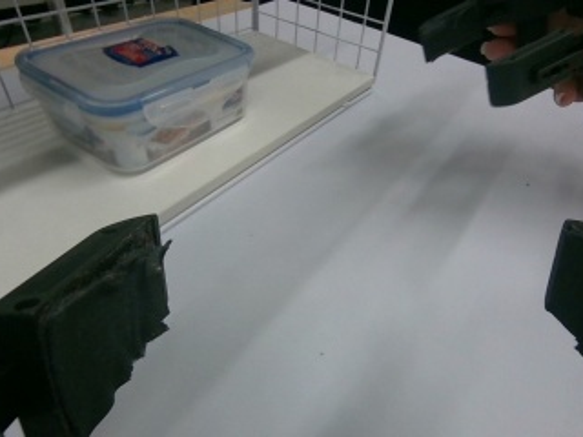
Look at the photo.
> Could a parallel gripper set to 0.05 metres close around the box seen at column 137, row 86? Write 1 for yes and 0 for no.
0
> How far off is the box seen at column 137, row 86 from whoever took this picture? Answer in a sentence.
It's roughly 0.218 metres from the lens.
